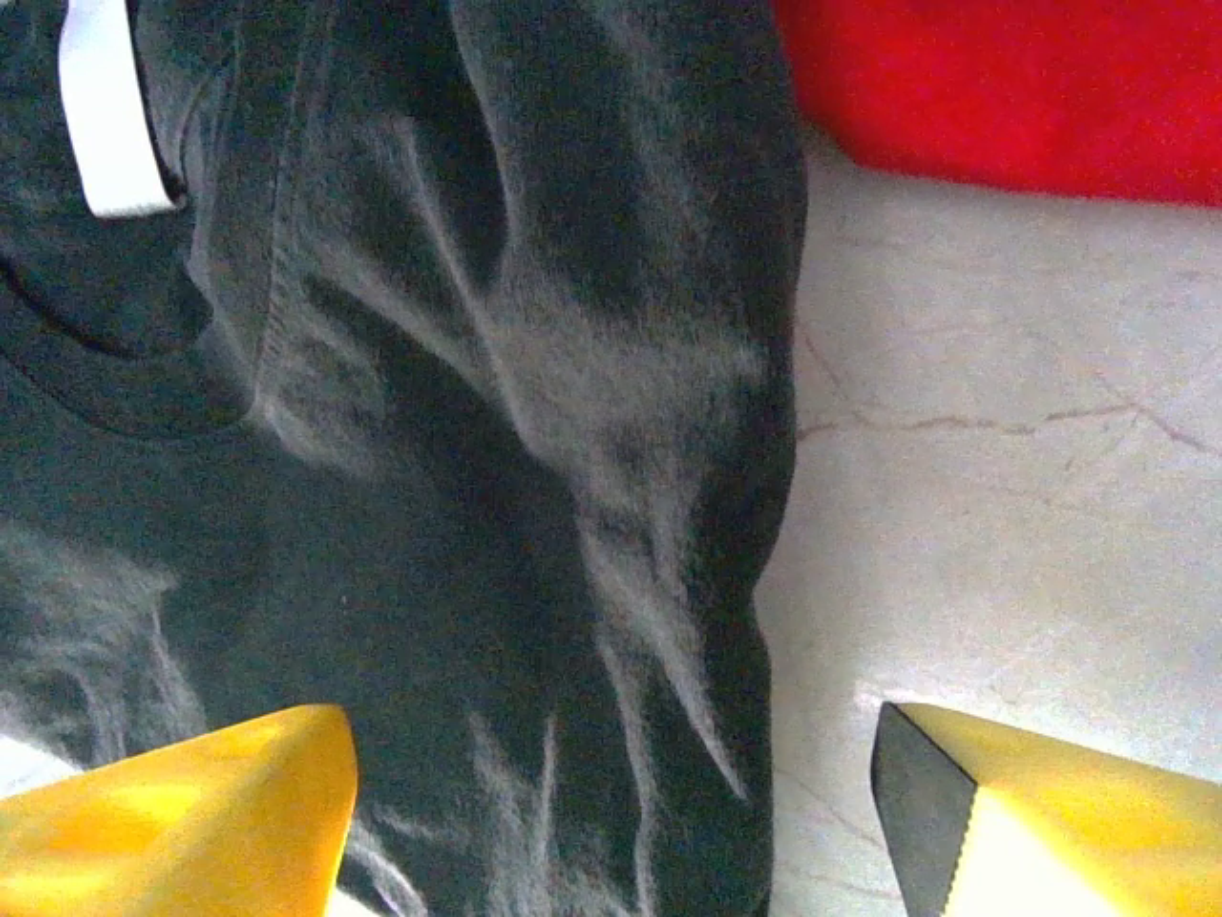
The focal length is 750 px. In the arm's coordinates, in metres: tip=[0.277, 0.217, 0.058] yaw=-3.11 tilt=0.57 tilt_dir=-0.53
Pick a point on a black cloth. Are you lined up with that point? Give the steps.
Black cloth: at (405, 430)
Where the gripper would land: (712, 644)
Gap right in the picture ≈ -0.063 m
Gap up in the picture ≈ 0.033 m
Picture right, in the arm's axes = (cos(yaw), sin(yaw)) = (cos(-3.11), sin(-3.11)) = (-1.000, -0.032)
Picture up, in the arm's axes = (-sin(yaw), cos(yaw)) = (0.032, -1.000)
Move = gap right · picture right + gap up · picture up = -0.063 · (-1.000, -0.032) + 0.033 · (0.032, -1.000) = (0.064, -0.031) m
Goal = tip + move = (0.277, 0.217) + (0.064, -0.031) = (0.341, 0.186) m
Distance to move = √(0.064² + (-0.031)²) = 0.071 m
Lined up (within 0.02 m)? 0.071 ≥ 0.02, so no
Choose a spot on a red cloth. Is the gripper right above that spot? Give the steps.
Red cloth: at (1058, 96)
Where the gripper would land: (712, 644)
Gap right in the picture ≈ 0.043 m
Gap up in the picture ≈ 0.080 m
Picture right, in the arm's axes = (cos(yaw), sin(yaw)) = (cos(-3.11), sin(-3.11)) = (-1.000, -0.032)
Picture up, in the arm's axes = (-sin(yaw), cos(yaw)) = (0.032, -1.000)
Move = gap right · picture right + gap up · picture up = 0.043 · (-1.000, -0.032) + 0.080 · (0.032, -1.000) = (-0.040, -0.081) m
Goal = tip + move = (0.277, 0.217) + (-0.040, -0.081) = (0.237, 0.136) m
Distance to move = √((-0.040)² + (-0.081)²) = 0.090 m
Lined up (within 0.02 m)? 0.090 ≥ 0.02, so no
